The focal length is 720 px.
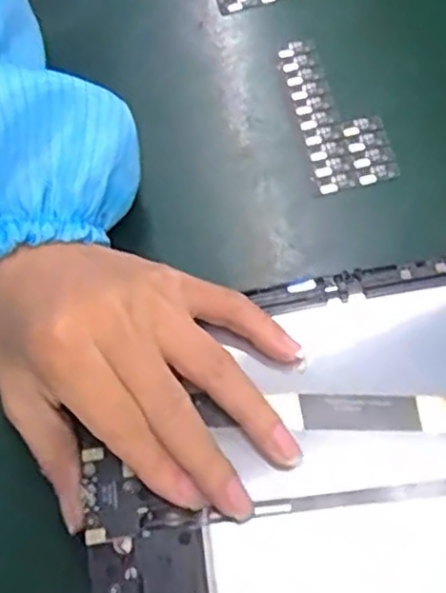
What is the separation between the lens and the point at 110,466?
28.4cm

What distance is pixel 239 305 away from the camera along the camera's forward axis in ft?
0.95

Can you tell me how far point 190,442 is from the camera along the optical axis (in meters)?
0.27

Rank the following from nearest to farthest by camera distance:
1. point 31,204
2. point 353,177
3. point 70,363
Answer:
point 70,363 → point 31,204 → point 353,177

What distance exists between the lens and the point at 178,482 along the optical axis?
26.7 centimetres

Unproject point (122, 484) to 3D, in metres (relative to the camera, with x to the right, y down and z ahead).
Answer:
(-0.039, 0.073, 0.280)

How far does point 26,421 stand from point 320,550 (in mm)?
252

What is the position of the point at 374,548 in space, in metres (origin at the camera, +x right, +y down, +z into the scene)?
(0.097, 0.163, 0.458)

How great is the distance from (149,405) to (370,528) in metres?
0.26

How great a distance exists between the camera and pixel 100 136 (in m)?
0.32

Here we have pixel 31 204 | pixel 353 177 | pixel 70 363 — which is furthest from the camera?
pixel 353 177

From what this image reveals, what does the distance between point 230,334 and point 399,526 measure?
0.24 meters

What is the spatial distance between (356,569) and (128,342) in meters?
0.27

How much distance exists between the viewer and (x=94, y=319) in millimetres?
267

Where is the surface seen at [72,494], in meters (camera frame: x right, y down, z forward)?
(-0.059, 0.078, 0.285)

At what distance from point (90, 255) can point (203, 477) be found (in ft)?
0.34

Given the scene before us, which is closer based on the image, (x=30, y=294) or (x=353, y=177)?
(x=30, y=294)

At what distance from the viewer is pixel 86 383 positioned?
26.3 cm

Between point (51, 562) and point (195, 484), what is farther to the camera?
point (51, 562)

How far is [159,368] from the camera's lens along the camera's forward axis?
27.1cm

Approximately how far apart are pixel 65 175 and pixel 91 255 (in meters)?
0.04

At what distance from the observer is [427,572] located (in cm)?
44.8

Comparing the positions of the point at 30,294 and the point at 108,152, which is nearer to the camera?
the point at 30,294
